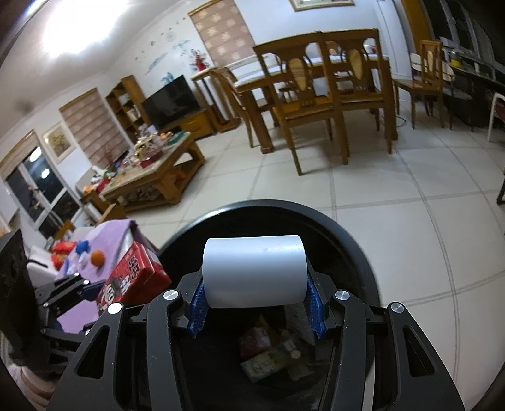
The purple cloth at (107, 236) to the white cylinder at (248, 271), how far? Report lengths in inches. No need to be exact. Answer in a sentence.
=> The Euclidean distance from the purple cloth at (107, 236) to the white cylinder at (248, 271) measures 18 in.
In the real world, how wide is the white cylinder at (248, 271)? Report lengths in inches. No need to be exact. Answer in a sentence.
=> Side to side, the width of the white cylinder at (248, 271) is about 2 in.
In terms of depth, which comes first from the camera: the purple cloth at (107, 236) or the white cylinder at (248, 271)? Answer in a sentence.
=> In this photo, of the purple cloth at (107, 236) and the white cylinder at (248, 271), the one closer to the camera is the white cylinder.
